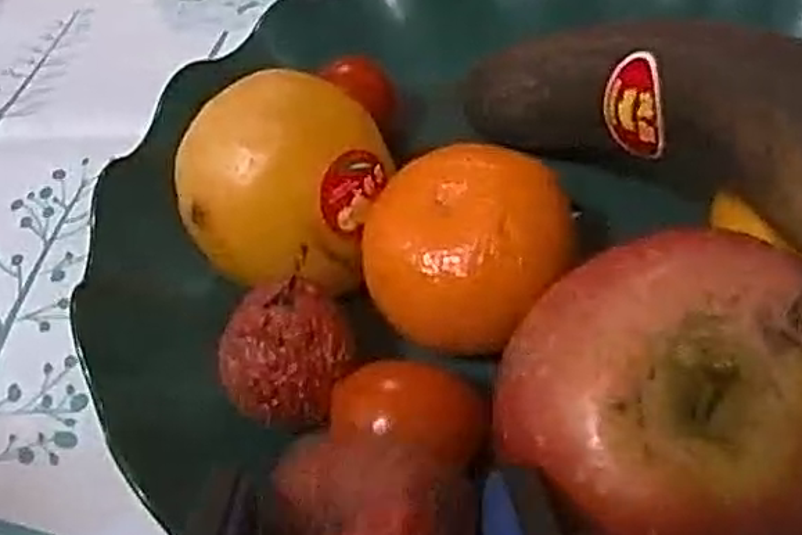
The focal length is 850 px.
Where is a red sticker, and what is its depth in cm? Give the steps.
Location: (353, 191)
Opposite edges: (328, 229), (368, 151)
Size in the image = √((368 - 328)² + (229 - 151)²) = 88 px
Real size ≈ 2.0 cm
Depth = focal length · real size / size in the image = 850 · 2.0 / 88 = 19.3 cm
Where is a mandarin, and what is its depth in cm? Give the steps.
Location: (470, 246)
Opposite edges: (392, 328), (535, 159)
Size in the image = √((535 - 392)² + (328 - 159)²) = 221 px
Real size ≈ 4.6 cm
Depth = focal length · real size / size in the image = 850 · 4.6 / 221 = 17.7 cm
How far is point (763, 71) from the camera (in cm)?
14.2
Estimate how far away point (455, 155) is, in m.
0.176
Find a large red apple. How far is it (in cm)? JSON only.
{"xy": [691, 409], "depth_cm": 11.4}
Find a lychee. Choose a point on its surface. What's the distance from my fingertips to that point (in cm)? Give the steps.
Where the fingertips would meet: pixel (374, 499), depth ≈ 12.9 cm
Lychee: pixel (286, 354), depth ≈ 17.1 cm
Forward = object depth - fingertip depth = 17.1 - 12.9 = 4.2 cm
Right of the fingertips ≈ -1.8 cm
Down from the fingertips ≈ -1.9 cm
Total distance = √(forward² + right² + down²) = √(4.2² + (-1.8)² + (-1.9)²) = 4.9 cm
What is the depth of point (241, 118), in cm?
18.6
